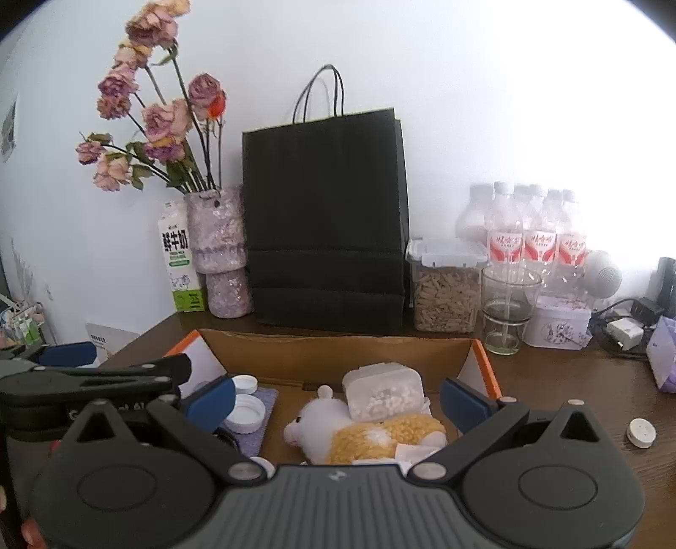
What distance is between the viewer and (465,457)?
59 mm

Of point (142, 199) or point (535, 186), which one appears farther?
point (142, 199)

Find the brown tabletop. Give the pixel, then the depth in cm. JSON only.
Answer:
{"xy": [571, 380], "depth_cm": 31.5}

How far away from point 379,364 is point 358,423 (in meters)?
0.08

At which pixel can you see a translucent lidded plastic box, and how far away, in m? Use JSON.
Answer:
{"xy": [382, 391], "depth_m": 0.253}

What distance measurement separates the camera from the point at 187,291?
59.8 centimetres

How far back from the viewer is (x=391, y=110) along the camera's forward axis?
0.35 metres

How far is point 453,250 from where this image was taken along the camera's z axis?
17.05 inches

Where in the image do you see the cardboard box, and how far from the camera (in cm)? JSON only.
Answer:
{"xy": [338, 351], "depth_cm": 33.8}

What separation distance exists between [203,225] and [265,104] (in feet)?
0.85

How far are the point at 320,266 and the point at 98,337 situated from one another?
1.09 m

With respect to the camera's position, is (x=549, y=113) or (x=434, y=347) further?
(x=549, y=113)

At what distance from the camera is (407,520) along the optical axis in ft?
0.14

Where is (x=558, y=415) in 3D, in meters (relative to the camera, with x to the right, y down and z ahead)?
(0.062, 0.031, 0.068)

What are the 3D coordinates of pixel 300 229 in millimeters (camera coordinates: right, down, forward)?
(-58, -114, 466)

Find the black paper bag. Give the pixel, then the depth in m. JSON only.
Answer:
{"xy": [325, 220], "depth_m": 0.448}

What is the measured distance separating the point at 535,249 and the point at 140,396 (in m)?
0.52

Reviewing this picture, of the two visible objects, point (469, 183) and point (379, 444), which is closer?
point (379, 444)

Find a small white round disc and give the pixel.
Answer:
(641,432)

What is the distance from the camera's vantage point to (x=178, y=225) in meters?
0.55

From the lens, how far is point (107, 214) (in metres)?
0.73

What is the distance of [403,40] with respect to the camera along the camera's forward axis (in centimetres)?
38.2
